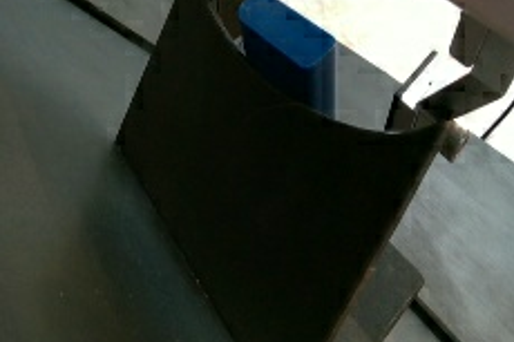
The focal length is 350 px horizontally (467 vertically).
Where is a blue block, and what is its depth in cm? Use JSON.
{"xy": [296, 54], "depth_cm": 11.2}
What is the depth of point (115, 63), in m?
0.262
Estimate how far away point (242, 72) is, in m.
0.126
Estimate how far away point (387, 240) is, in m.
0.095
